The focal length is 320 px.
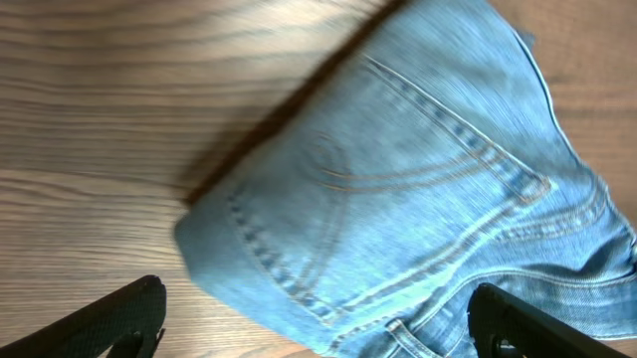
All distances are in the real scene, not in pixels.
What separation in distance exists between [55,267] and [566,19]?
0.397m

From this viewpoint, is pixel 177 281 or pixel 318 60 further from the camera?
pixel 177 281

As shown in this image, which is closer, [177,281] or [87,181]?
[87,181]

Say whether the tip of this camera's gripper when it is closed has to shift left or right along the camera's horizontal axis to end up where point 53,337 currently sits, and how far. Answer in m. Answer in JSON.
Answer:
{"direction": "left", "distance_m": 0.048}

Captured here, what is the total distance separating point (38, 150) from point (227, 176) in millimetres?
104

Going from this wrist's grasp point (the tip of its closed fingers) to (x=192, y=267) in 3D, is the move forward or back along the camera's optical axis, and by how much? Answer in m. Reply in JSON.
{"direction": "forward", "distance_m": 0.088}

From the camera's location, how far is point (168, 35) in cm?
17.2

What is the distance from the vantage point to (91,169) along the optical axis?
0.628 ft

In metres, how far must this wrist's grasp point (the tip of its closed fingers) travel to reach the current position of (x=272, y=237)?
0.087

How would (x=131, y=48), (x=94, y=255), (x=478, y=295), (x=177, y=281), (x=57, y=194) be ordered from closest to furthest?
(x=478, y=295)
(x=131, y=48)
(x=57, y=194)
(x=94, y=255)
(x=177, y=281)

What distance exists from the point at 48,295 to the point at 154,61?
0.587 ft

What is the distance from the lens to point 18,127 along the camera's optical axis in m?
0.173

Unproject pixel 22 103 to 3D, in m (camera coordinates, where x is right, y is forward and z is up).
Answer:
(-0.156, 0.168, 0.040)

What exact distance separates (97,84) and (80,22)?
30 mm

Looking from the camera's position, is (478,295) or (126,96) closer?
(478,295)

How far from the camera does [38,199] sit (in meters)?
0.191

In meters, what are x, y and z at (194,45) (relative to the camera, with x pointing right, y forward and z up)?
(-0.069, 0.178, 0.075)

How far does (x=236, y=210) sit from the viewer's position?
0.179m

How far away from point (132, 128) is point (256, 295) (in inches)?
4.79

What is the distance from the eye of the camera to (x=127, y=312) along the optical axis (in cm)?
7.7

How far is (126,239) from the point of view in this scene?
21.6 cm

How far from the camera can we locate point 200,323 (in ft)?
0.871

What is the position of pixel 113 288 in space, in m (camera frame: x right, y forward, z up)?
(-0.148, 0.230, -0.078)

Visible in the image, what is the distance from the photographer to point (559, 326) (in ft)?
0.219

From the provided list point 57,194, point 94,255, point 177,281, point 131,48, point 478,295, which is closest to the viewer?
point 478,295

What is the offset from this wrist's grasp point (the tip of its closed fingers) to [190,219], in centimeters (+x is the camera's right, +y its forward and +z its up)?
(-7.4, 9.2, 1.1)

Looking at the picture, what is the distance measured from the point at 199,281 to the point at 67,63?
136 millimetres
